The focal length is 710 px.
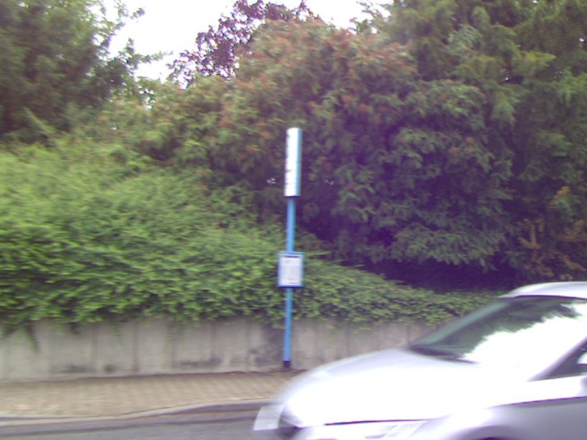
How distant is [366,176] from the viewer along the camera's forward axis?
10.7 meters

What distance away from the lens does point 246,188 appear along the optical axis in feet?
36.8

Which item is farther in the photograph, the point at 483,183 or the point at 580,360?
the point at 483,183

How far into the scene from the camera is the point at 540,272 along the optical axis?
13739mm

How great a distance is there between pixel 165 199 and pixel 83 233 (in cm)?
134

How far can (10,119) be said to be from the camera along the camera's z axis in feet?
44.3

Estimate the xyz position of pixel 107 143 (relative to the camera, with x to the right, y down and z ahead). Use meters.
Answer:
(-2.76, -1.10, 11.37)

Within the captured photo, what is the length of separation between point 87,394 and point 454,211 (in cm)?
600

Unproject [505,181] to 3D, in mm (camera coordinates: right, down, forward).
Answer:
(3780, -673, 12440)

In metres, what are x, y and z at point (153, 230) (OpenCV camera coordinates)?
(-1.88, 0.15, 10.12)

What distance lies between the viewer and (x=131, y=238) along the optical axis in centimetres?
985

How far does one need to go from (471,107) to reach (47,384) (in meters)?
7.08

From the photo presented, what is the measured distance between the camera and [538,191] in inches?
467

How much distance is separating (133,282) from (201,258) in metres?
0.97

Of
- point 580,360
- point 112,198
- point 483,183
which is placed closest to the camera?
point 580,360

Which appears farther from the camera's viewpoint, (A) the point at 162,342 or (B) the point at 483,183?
(B) the point at 483,183

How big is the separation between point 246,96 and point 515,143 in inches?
184

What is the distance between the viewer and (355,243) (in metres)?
11.1

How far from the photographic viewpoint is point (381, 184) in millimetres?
10822

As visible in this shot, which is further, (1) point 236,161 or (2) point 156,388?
(1) point 236,161

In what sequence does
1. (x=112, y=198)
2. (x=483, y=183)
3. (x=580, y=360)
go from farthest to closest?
(x=483, y=183) → (x=112, y=198) → (x=580, y=360)

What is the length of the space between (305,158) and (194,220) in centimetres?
306

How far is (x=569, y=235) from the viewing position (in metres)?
11.7
